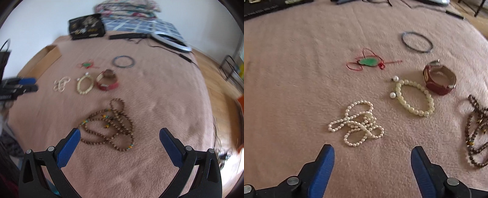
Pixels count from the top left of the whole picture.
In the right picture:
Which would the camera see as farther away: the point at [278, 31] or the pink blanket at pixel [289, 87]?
the point at [278, 31]
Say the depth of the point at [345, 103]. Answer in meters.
0.219 m
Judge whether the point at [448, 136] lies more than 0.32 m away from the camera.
no
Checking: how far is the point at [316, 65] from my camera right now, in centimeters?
25.1 cm
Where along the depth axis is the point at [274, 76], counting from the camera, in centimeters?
23.1 cm
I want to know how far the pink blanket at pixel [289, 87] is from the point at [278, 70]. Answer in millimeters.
43 mm
